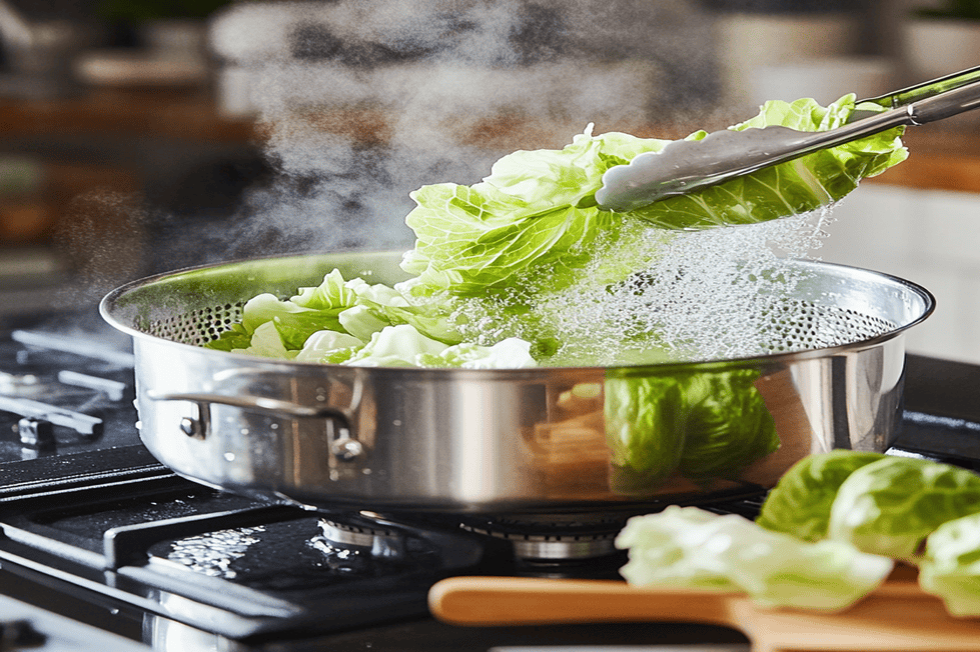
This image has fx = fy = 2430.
The white plant pot at 775,46 — depth? Use cm. 248.6cm
How far are the green cabbage leaf at 746,561 and the stainless steel pot at 492,407 from each other? Use cm. 11.5cm
Please compute the straight-line distance between the surface at 369,21 and the white plant pot at 775,46. Use cm. 50.3cm
How big is the depth gap between the surface at 369,21 and the stainless steel pot at 492,407? Use cm. 186.5cm
How far does the green cabbage leaf at 746,561 lie from the point of view of this shot? Use cm. 80.4cm
Checking: how far is the surface at 854,286 from the surface at 940,243? Use cm. 103.0cm
